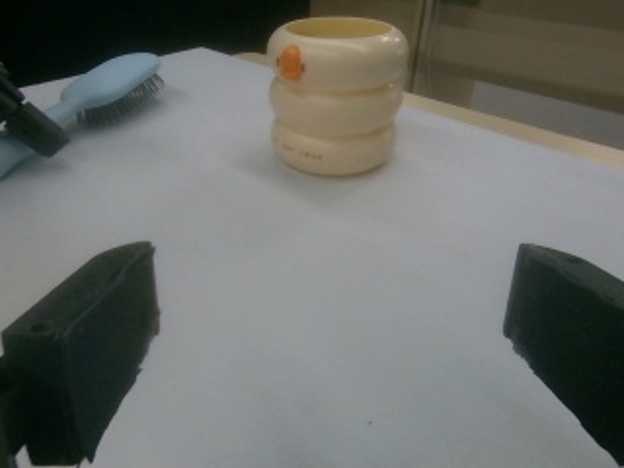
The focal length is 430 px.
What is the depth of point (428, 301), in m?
0.224
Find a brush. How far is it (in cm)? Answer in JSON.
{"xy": [121, 82], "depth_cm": 41.4}
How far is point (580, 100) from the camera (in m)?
1.439
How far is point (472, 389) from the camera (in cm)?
18.1
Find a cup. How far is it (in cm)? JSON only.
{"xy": [336, 55], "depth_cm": 27.8}
